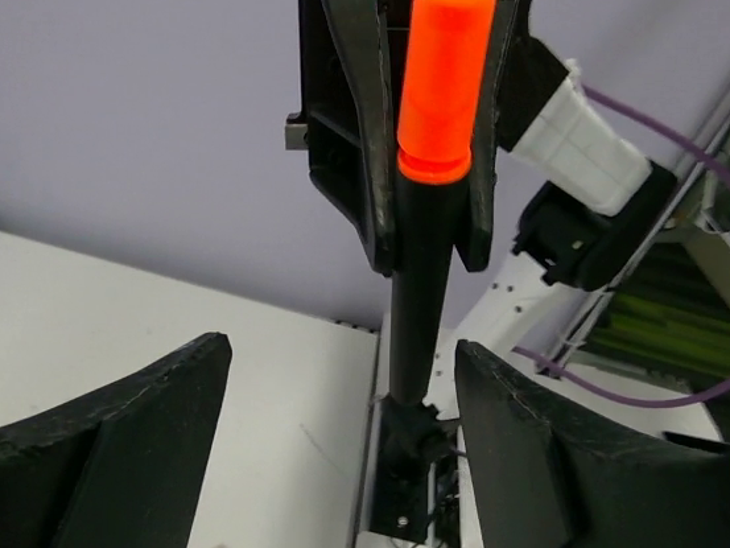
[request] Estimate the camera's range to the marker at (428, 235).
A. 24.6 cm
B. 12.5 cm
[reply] B
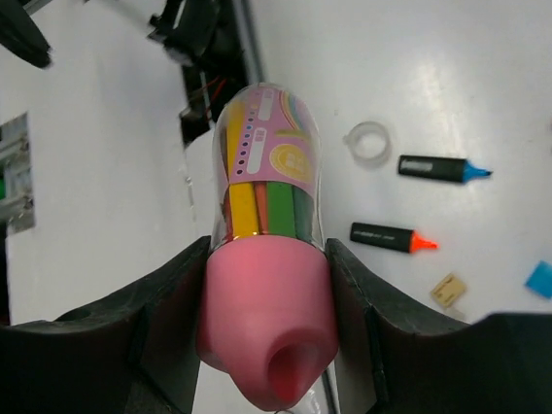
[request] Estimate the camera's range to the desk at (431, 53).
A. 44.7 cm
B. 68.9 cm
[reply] A
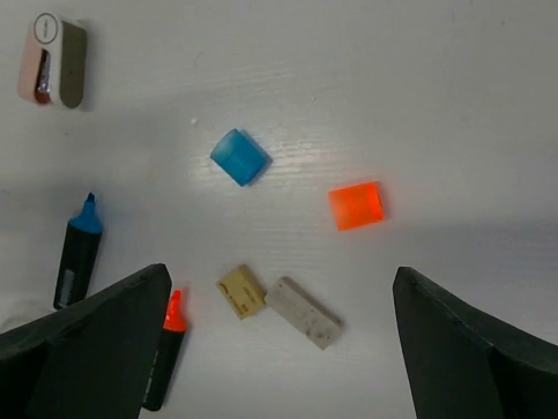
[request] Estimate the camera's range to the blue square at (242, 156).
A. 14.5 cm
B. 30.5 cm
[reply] B
